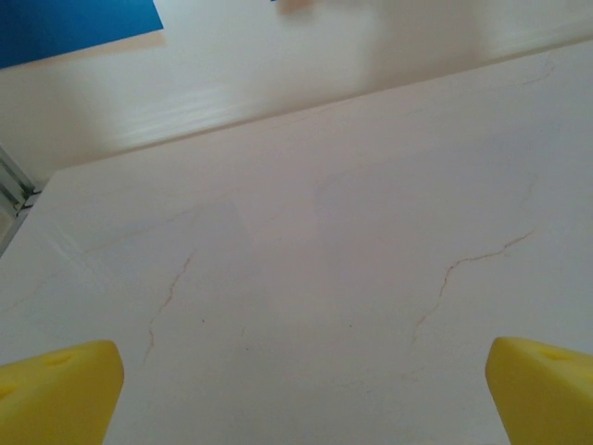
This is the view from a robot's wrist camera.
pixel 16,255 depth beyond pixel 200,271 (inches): 2.5
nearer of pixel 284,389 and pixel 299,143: pixel 284,389
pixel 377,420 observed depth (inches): 7.7
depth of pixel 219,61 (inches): 17.1
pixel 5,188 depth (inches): 18.4
